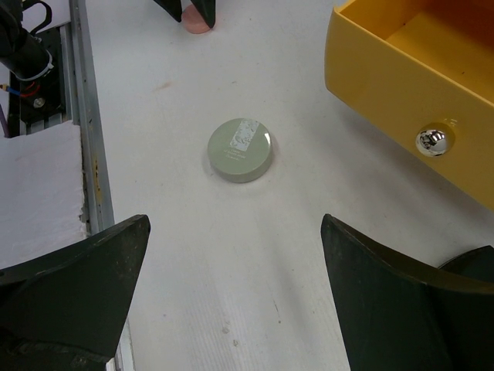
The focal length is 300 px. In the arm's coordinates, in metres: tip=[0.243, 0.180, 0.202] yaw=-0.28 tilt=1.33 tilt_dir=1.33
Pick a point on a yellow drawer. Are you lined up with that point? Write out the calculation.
Yellow drawer: pixel (411, 62)
Going straight down, the gripper lands at: (266, 281)
Gap right in the image ≈ 0.108 m
Gap up in the image ≈ 0.106 m
Image right, in the arm's axes = (cos(yaw), sin(yaw)) = (cos(-0.28), sin(-0.28)) = (0.961, -0.276)
Image up, in the arm's axes = (-sin(yaw), cos(yaw)) = (0.276, 0.961)
Move = gap right · image right + gap up · image up = 0.108 · (0.961, -0.276) + 0.106 · (0.276, 0.961) = (0.133, 0.072) m
Target = tip + move = (0.243, 0.180) + (0.133, 0.072) = (0.376, 0.252) m
Length of the move = √(0.133² + 0.072²) = 0.151 m
Lined up (within 0.02 m)? 0.151 ≥ 0.02, so no
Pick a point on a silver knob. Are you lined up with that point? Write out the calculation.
Silver knob: pixel (433, 142)
Going straight down, the gripper lands at: (266, 281)
Gap right in the image ≈ 0.125 m
Gap up in the image ≈ 0.066 m
Image right, in the arm's axes = (cos(yaw), sin(yaw)) = (cos(-0.28), sin(-0.28)) = (0.961, -0.276)
Image up, in the arm's axes = (-sin(yaw), cos(yaw)) = (0.276, 0.961)
Move = gap right · image right + gap up · image up = 0.125 · (0.961, -0.276) + 0.066 · (0.276, 0.961) = (0.138, 0.029) m
Target = tip + move = (0.243, 0.180) + (0.138, 0.029) = (0.381, 0.209) m
Length of the move = √(0.138² + 0.029²) = 0.141 m
Lined up (within 0.02 m)? 0.141 ≥ 0.02, so no
